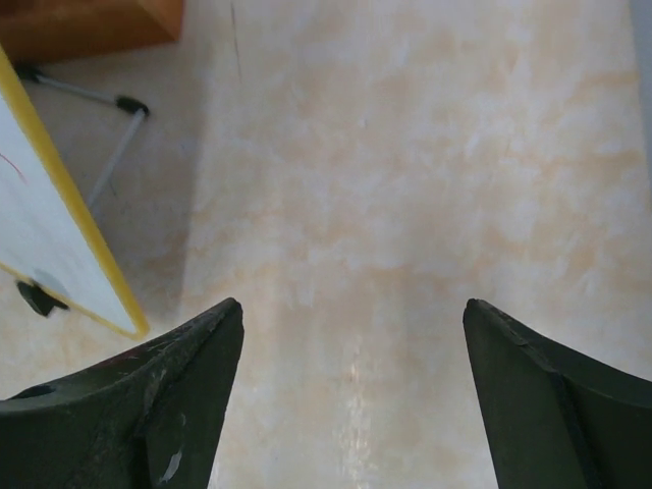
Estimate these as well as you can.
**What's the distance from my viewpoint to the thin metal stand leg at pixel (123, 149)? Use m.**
About 0.359 m.

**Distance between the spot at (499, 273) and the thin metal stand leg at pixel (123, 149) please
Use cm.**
About 29.5 cm.

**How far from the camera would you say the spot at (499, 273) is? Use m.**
About 0.251 m.

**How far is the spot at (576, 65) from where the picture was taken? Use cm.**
About 25.8 cm.

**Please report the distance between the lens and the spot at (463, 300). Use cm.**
About 25.5 cm.

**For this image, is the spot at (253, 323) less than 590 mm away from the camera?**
Yes.

